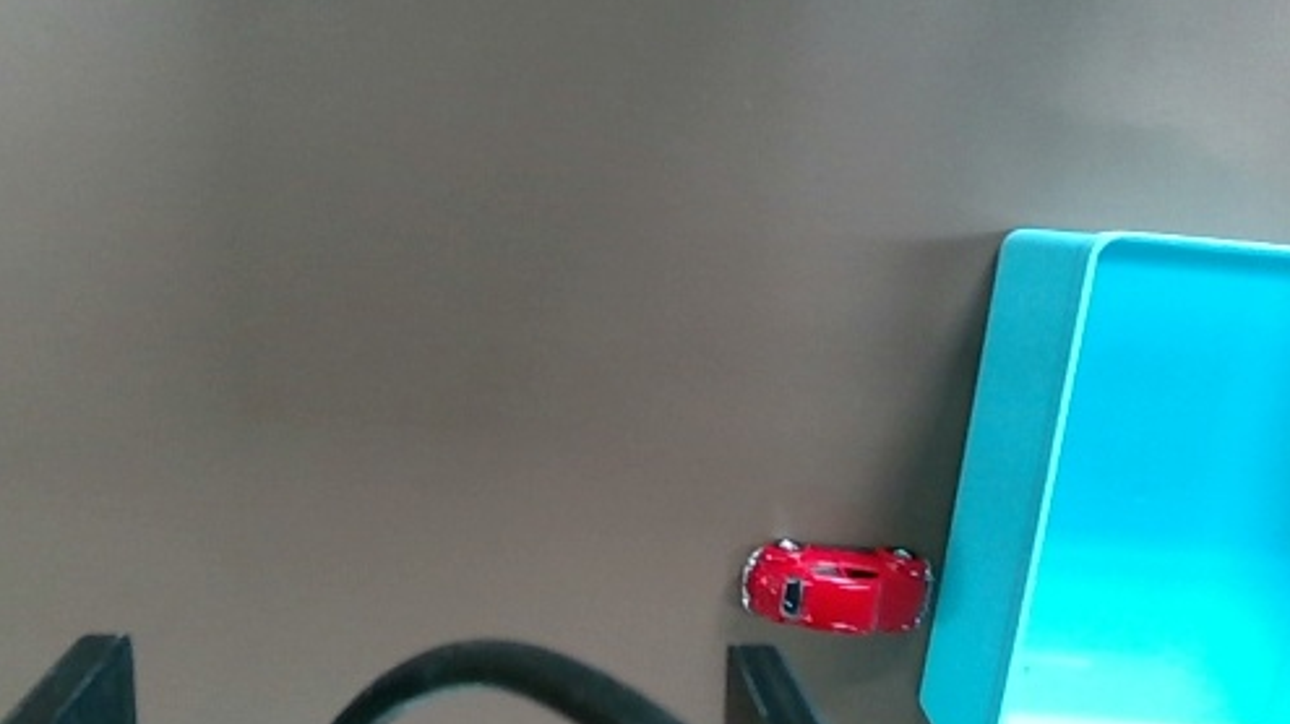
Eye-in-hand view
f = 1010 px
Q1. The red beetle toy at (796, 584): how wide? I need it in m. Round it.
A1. 0.04 meters.

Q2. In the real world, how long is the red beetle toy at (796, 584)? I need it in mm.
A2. 96 millimeters.

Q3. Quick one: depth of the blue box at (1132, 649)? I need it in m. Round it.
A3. 0.55 meters.

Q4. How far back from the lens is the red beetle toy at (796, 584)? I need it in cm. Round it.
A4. 52 centimeters.

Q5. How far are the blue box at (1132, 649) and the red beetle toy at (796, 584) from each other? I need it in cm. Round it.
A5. 20 centimeters.

